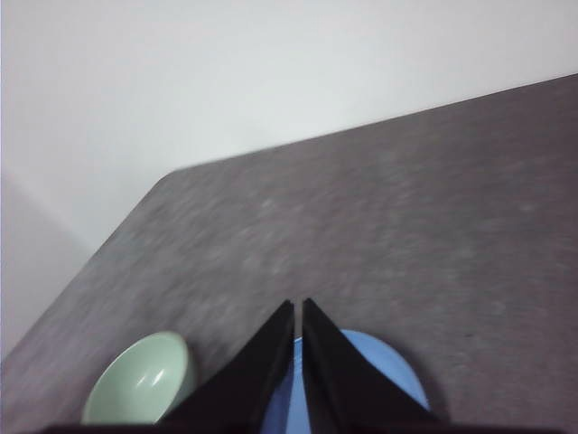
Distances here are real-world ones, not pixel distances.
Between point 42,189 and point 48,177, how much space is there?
3.41 inches

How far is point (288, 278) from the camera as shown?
549mm

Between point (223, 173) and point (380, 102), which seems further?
point (223, 173)

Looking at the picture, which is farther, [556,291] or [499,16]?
[499,16]

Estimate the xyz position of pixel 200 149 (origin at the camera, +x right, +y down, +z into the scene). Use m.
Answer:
(-0.226, -0.155, 0.956)

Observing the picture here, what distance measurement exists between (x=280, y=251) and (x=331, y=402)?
527 mm

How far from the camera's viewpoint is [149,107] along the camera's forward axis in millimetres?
915

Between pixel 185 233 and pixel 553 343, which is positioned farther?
pixel 185 233

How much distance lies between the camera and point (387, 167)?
63.3cm

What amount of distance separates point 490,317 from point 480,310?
12 millimetres

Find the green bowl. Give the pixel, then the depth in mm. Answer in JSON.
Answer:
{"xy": [141, 391], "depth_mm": 508}

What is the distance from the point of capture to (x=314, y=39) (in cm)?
68.3

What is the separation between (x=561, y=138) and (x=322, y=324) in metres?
0.534

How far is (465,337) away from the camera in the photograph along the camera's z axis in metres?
0.380

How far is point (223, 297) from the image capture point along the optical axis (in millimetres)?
581

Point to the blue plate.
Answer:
[389,369]

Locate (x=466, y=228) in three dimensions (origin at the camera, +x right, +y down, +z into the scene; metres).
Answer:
(0.198, 0.015, 0.475)

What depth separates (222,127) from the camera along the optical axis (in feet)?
2.916

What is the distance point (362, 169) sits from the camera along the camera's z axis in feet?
2.166
